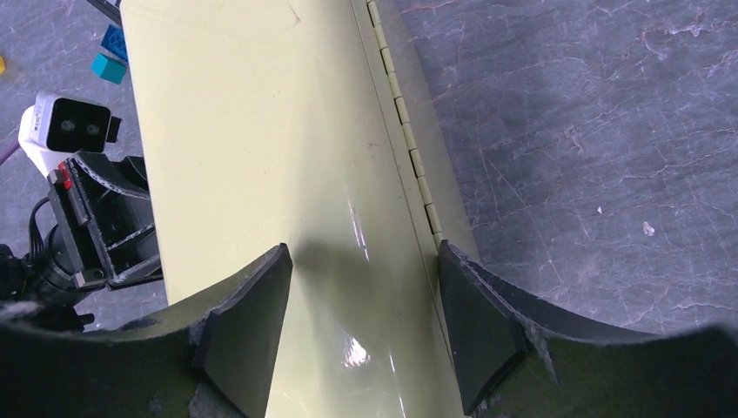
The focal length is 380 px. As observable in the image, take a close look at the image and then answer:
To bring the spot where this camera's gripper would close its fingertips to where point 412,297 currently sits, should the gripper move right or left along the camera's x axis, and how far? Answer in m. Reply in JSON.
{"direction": "right", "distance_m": 0.019}

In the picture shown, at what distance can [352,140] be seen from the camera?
150 mm

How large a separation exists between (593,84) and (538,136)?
0.06 meters

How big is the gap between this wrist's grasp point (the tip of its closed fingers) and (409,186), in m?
0.03

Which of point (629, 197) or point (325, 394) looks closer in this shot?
point (325, 394)

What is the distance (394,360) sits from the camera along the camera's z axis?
14.0 centimetres

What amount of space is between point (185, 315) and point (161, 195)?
14.1 centimetres

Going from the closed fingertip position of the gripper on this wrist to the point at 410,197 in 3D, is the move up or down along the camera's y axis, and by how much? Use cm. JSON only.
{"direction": "up", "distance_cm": 2.2}

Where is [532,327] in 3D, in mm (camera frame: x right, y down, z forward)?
(30, 22, 69)

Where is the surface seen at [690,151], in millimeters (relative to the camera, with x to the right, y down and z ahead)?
(234, -43, 270)

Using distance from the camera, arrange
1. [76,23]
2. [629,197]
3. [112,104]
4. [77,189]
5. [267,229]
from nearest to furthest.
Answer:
[267,229], [77,189], [629,197], [112,104], [76,23]

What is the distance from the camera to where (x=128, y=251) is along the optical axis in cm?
26.2

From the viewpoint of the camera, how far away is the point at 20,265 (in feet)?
0.93

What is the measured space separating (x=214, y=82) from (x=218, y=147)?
32 millimetres

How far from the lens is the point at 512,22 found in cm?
32.0

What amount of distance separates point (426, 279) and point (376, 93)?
0.08m

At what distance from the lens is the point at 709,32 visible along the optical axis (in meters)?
0.27

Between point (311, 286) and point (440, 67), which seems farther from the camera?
point (440, 67)

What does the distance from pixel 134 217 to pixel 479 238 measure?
0.874 ft

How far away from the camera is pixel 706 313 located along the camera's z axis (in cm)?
26.1

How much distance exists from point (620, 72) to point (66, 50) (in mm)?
689

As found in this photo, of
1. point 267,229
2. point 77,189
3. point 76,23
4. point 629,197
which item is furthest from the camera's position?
point 76,23

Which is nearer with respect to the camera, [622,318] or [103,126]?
[622,318]

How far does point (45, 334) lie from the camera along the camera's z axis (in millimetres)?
40

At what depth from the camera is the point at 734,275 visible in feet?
0.84

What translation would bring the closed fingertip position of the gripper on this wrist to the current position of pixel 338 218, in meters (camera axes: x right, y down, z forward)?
(-0.010, -0.014, 0.001)

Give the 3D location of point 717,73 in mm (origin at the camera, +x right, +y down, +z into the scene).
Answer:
(251, -98, 268)
